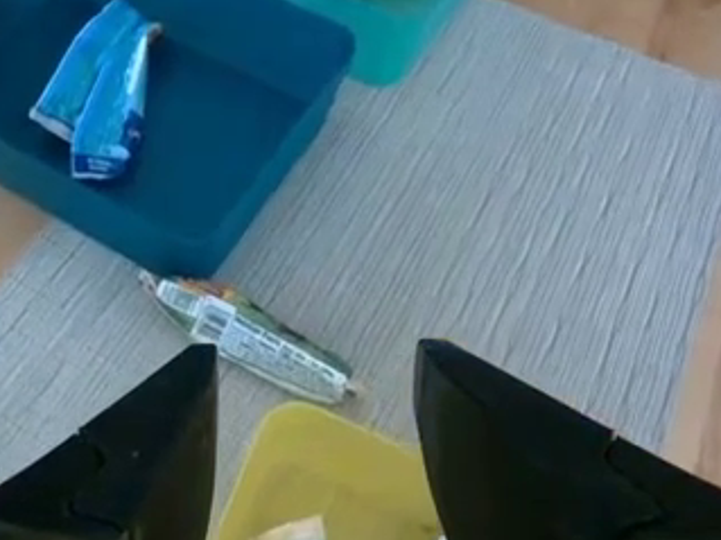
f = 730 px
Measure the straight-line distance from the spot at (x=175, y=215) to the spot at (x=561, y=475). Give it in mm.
397

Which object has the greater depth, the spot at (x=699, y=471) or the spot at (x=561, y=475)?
spot at (x=699, y=471)

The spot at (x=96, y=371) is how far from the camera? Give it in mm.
383

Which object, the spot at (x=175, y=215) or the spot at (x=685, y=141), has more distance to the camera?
spot at (x=685, y=141)

